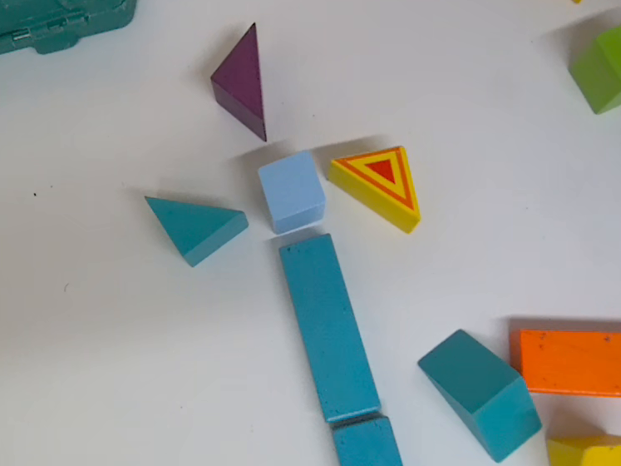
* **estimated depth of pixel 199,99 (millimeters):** 346
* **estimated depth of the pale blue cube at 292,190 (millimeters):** 301
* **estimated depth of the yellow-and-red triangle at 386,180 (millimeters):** 305
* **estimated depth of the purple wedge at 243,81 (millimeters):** 317
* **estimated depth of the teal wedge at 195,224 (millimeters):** 297
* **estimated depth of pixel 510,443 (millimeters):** 296
